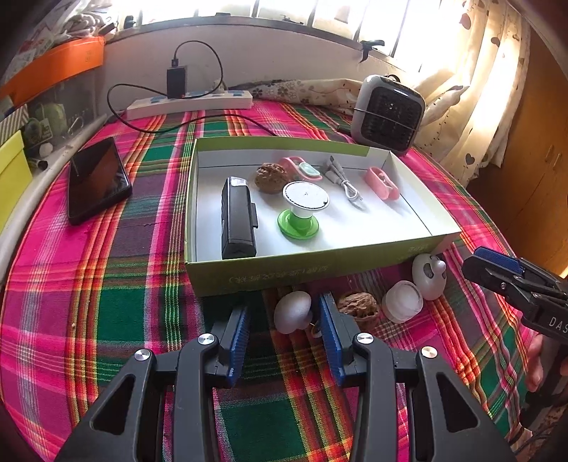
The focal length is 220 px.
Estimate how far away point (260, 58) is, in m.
0.384
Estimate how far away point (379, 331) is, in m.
0.128
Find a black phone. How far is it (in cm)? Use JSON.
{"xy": [107, 186], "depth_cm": 15.7}
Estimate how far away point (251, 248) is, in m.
0.123
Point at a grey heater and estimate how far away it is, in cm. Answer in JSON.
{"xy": [389, 111], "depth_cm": 27.7}
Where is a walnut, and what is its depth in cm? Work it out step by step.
Position in the image: (271, 178)
Edges: (269, 193), (275, 163)
Apparent size = sqrt((275 - 269)^2 + (193 - 163)^2) = 31 px
Real size ≈ 2.7 cm
Distance from the camera = focal length * real size / apparent size = 220 * 2.7 / 31 = 19.2 cm
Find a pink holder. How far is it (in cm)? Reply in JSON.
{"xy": [375, 177], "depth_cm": 22.6}
